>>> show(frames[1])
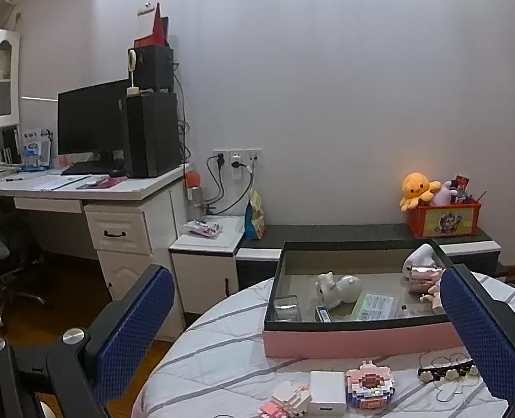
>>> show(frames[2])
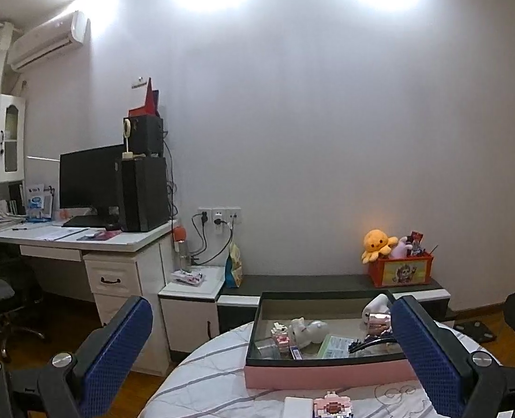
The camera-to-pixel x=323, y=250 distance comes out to 5.1 ft.
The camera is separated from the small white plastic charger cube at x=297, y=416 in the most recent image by 0.9 ft.
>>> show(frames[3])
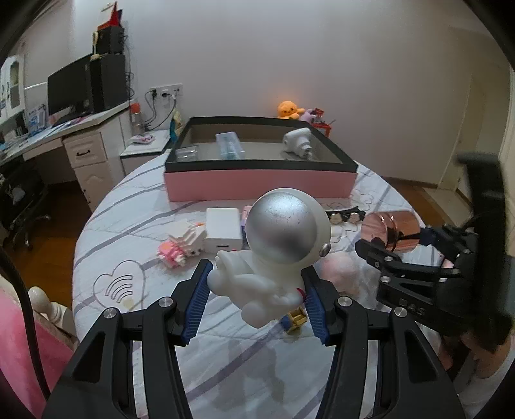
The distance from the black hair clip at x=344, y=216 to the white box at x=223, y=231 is 0.5 ft.
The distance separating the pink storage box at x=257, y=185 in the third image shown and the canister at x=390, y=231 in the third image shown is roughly 0.6 ft.
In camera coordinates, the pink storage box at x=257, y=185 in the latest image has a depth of 0.8 ft.
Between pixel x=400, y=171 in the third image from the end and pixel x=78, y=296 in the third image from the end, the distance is 6.3 ft.
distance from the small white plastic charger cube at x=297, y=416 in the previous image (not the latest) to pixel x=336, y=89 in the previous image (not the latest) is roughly 4.9 ft
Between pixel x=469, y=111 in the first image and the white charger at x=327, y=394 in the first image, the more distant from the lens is pixel x=469, y=111 in the first image.
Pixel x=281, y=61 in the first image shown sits 4.5 ft from the camera.
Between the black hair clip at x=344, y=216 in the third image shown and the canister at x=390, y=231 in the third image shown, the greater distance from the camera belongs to the black hair clip.
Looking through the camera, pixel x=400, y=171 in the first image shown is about 4.7 ft away.
